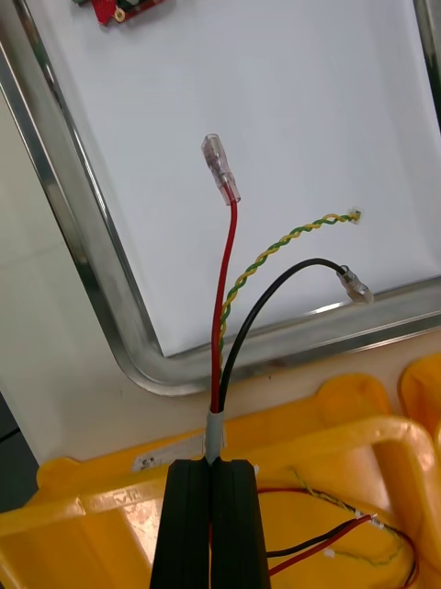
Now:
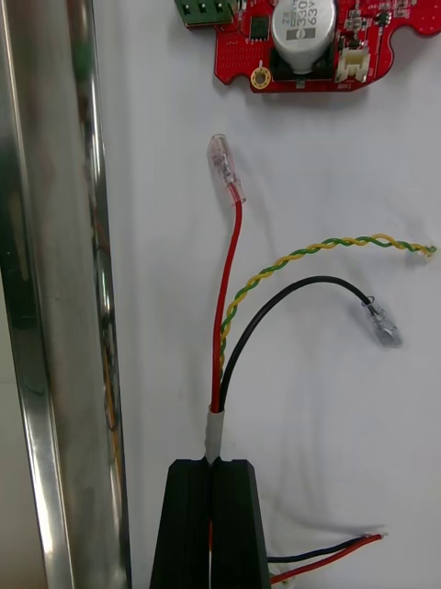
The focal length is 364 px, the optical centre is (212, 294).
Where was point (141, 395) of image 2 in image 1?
[124, 219]
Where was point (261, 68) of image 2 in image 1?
[118, 9]
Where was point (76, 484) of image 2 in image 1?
[101, 268]
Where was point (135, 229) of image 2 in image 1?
[89, 123]
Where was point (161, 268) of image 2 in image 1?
[109, 139]
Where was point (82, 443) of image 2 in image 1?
[97, 245]
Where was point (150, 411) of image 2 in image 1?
[133, 228]
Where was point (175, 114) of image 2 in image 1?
[88, 52]
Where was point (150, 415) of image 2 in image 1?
[133, 230]
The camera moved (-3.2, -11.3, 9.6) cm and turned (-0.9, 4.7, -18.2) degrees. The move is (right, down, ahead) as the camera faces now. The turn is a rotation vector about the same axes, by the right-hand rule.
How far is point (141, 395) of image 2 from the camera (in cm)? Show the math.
In image 1: (124, 219)
Lens distortion: small
Corrected for the turn = (124, 219) rotated by (0.9, -4.7, 18.2) degrees = (122, 182)
Shift in y = 182 - 395 = -213 px
Pixels from centre = 182 - 294 = -112 px
Depth = (focal length · move down - pixels from centre · move ahead) / shift = (364 · (-11.3) - (-112) · 9.6) / (-213) = (-4113.2 - (-1075.2)) / (-213) = -3038 / (-213) = 14.3 cm
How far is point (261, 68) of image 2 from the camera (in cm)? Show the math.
In image 1: (118, 9)
Lens distortion: small
Corrected for the turn = (118, 9) rotated by (0.9, -4.7, 18.2) degrees = (183, -25)
Shift in y = -25 - 68 = -93 px
Pixels from centre = -25 - 294 = -319 px
Depth = (focal length · move down - pixels from centre · move ahead) / shift = (364 · (-11.3) - (-319) · 9.6) / (-93) = (-4113.2 - (-3062.4)) / (-93) = -1050.8 / (-93) = 11.3 cm
